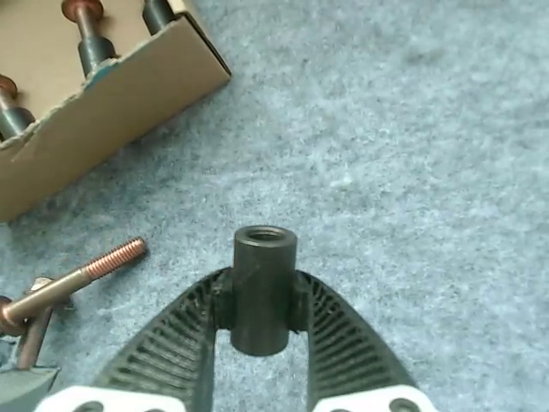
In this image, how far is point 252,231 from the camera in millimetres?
116

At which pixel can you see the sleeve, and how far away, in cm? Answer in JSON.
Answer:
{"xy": [263, 250], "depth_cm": 10.7}

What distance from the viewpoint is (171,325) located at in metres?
0.095

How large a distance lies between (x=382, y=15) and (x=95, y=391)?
0.182 m

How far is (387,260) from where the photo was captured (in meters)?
0.162

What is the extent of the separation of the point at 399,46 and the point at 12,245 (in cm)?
22.5

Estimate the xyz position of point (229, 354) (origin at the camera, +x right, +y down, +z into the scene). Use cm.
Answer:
(-2.5, 6.6, 17.2)

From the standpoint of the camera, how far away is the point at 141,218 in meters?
0.195

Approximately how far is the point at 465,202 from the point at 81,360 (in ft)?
0.630

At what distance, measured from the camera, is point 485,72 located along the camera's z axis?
16.4 cm

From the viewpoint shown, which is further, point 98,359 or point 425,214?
point 98,359

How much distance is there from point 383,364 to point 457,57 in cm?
14.0

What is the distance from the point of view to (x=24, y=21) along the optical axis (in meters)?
0.236

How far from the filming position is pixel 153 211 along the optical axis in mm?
194

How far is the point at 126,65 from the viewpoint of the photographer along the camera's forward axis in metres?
0.153

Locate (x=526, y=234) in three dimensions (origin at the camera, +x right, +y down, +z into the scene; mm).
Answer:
(94, 11, 151)

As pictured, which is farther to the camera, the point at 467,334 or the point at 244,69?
the point at 244,69

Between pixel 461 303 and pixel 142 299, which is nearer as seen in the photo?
pixel 461 303
